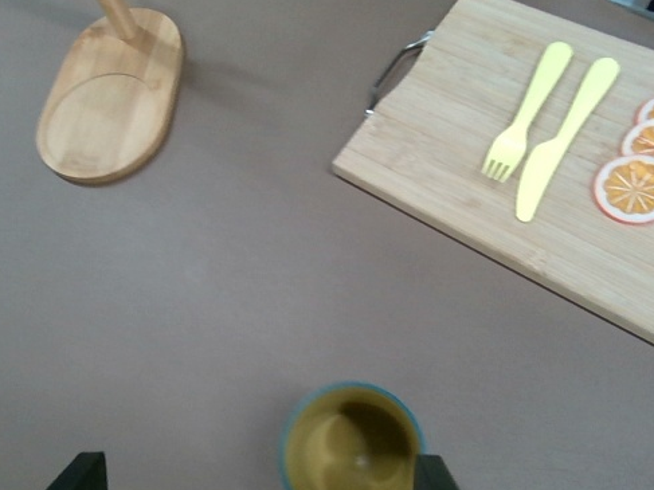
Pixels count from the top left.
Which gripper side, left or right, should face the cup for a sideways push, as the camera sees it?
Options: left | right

right

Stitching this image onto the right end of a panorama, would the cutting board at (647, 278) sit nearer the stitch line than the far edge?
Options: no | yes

no

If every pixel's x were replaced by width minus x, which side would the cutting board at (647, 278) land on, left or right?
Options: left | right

left

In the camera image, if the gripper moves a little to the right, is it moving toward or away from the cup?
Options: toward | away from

toward

